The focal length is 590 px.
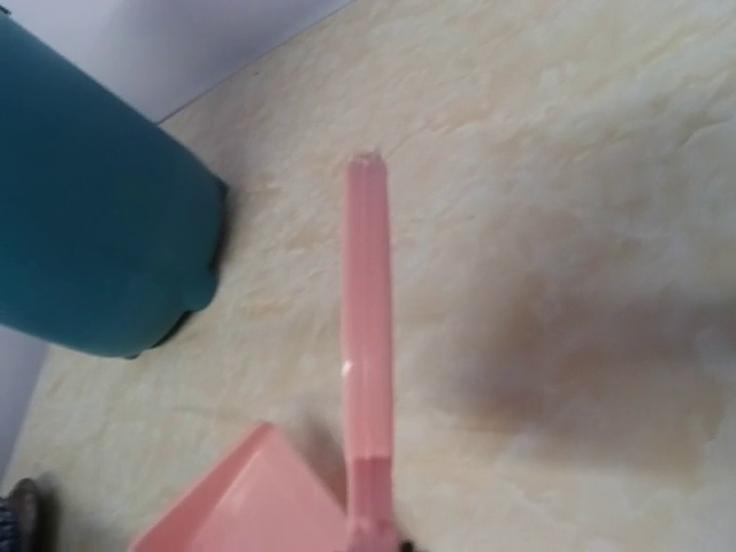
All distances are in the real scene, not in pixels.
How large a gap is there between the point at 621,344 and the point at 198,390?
0.308 metres

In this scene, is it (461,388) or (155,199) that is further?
(155,199)

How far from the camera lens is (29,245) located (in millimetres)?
367

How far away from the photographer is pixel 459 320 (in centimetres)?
28.6

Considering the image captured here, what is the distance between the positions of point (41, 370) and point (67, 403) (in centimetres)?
15.6

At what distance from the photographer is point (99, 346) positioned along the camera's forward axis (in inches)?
18.01

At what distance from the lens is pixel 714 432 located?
0.182 meters

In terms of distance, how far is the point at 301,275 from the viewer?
1.296ft

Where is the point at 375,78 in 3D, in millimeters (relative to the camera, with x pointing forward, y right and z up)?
(445, 10, 154)

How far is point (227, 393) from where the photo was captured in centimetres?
39.7

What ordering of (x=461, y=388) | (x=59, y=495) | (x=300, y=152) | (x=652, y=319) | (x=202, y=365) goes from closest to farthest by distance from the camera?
(x=652, y=319)
(x=461, y=388)
(x=202, y=365)
(x=300, y=152)
(x=59, y=495)

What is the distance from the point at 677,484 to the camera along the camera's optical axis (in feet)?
0.603

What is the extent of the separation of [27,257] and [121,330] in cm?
10.1

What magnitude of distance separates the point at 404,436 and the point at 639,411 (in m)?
0.114

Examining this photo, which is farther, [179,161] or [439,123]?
[179,161]

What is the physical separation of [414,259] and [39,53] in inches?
12.18

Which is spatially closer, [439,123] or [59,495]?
[439,123]

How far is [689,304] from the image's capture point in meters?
0.209

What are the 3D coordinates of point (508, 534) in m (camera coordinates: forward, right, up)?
(0.219, 0.058, -0.103)

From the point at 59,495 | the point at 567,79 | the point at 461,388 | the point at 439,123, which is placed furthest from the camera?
the point at 59,495

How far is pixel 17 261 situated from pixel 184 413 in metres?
0.163

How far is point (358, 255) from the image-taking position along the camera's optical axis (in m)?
0.114

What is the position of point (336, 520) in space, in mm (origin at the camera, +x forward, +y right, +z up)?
(276, -13, -120)
